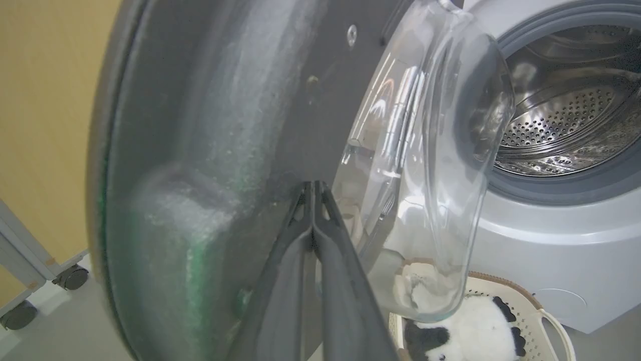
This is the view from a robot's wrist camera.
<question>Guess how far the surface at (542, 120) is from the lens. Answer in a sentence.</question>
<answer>The surface at (542, 120) sits about 0.664 meters away.</answer>
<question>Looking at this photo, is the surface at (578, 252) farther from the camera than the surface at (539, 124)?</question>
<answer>No.</answer>
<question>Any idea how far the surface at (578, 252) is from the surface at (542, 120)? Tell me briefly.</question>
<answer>Somewhere around 0.398 meters.</answer>
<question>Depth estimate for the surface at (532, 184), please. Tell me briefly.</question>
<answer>Depth: 0.459 meters.</answer>
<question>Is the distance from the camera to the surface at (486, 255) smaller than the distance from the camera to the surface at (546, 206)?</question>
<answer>No.</answer>
